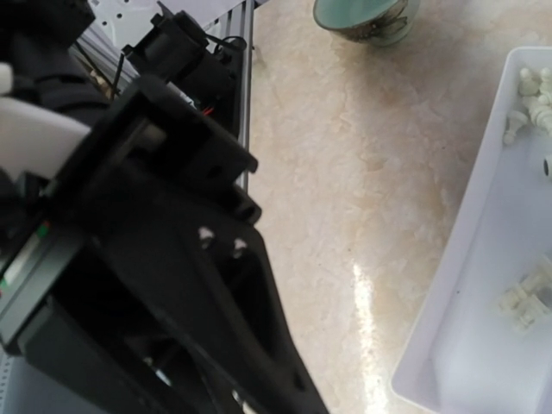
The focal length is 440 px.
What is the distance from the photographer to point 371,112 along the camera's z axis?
0.41m

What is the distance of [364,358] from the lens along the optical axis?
303mm

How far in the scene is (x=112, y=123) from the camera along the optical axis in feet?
0.38

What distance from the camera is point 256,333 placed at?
0.423ft

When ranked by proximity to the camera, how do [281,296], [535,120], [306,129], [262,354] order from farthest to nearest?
[306,129] → [281,296] → [535,120] → [262,354]

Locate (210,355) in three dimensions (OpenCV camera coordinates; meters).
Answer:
(-0.014, 0.035, 0.100)

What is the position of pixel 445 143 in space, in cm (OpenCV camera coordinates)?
(14.2, -5.2, 34.3)

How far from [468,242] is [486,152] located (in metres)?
0.06

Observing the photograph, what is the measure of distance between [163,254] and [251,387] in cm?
3.8

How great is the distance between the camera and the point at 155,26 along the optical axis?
1.493 feet

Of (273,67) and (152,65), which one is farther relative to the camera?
(273,67)

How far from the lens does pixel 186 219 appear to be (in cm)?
10.9

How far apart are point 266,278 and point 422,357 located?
18.0 cm

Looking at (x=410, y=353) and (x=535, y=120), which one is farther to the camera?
(x=535, y=120)

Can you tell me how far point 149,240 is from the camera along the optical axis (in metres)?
0.10

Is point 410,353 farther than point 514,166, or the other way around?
point 514,166

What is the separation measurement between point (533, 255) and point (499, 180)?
0.208ft

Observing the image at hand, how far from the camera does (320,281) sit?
35.7 cm

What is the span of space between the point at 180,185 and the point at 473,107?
0.30 metres

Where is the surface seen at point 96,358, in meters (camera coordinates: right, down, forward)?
(-0.046, 0.040, 0.107)

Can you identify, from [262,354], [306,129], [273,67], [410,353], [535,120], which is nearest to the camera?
[262,354]

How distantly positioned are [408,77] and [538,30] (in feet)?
0.41

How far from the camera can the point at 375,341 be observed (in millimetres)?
304
